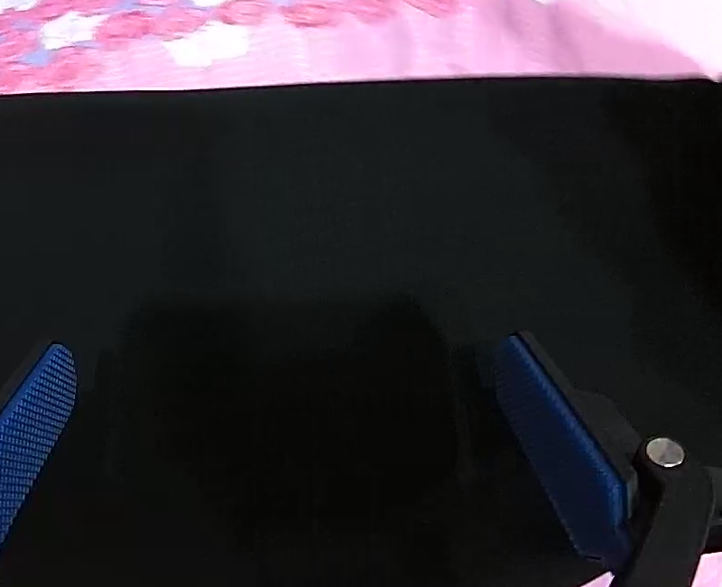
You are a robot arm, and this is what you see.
- Find the distance between pixel (510, 184) and the camera. (in inches) No need to be exact.
- About 7 inches.
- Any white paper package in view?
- No.
- How far off is pixel (393, 471) from whoever took this picture in inches? No need to be exact.
- About 5 inches.
- what depth is the pink floral bed sheet @ (465, 29) at
(in inches) No need to be exact. Don't guess: give "NOT_FOUND" if it isn't shown.
- About 10 inches.
